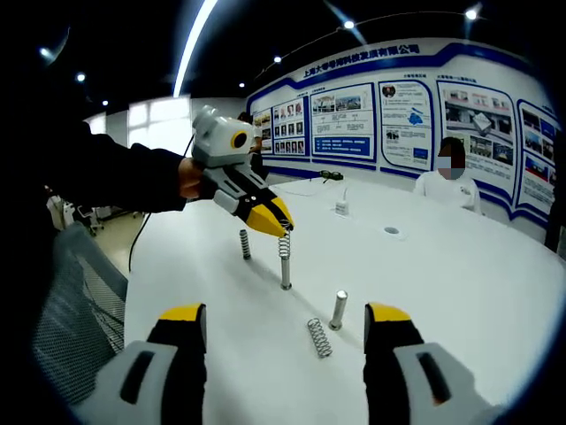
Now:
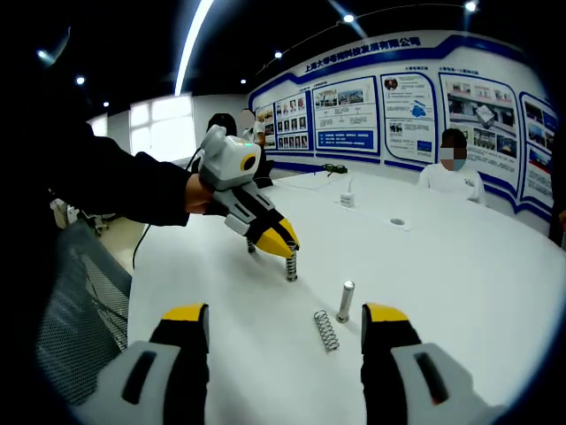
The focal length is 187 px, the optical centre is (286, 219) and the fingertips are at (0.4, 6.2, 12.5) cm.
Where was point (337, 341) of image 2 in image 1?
[330, 348]
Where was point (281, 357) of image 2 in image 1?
[275, 363]
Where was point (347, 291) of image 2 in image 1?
[339, 301]
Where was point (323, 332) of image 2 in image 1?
[316, 339]
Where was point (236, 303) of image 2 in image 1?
[231, 309]
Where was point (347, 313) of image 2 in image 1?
[340, 321]
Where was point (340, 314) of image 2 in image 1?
[333, 322]
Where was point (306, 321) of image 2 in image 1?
[299, 329]
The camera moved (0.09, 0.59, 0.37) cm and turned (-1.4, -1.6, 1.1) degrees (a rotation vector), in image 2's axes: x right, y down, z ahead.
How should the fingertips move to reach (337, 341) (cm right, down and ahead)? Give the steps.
In image 1: (330, 348)
Lens distortion: too large to triangulate
Depth ~ 16.4 cm
Right of the camera ~ 5.5 cm
Down from the camera ~ 13.2 cm
From the fingertips = (right, down, depth) - fingertips = (5.5, 13.2, 16.4) - (0.4, 6.2, 12.5) = (5.1, 7.0, 3.9) cm
Is that point where the fingertips would close? no
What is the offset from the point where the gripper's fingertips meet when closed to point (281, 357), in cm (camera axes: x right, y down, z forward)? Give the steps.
In image 1: (275, 363)
Lens distortion: too large to triangulate
Depth ~ 15.3 cm
Right of the camera ~ -0.5 cm
Down from the camera ~ 14.1 cm
From the fingertips = (right, down, depth) - fingertips = (-0.5, 14.1, 15.3) - (0.4, 6.2, 12.5) = (-0.9, 7.9, 2.8) cm
Is that point where the fingertips would close? no
